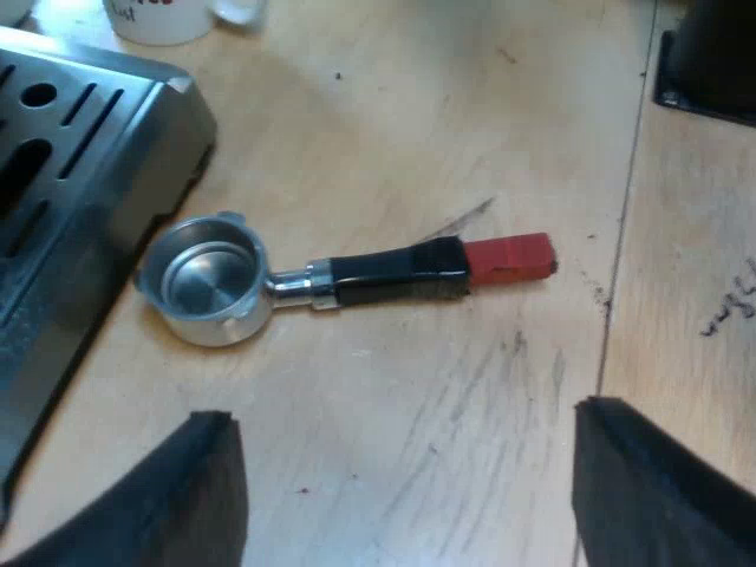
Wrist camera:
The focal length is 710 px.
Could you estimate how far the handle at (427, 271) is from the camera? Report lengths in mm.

About 368 mm.

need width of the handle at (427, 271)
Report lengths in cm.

About 2.6 cm.

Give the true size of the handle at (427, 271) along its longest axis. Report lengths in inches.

About 2.8 in.

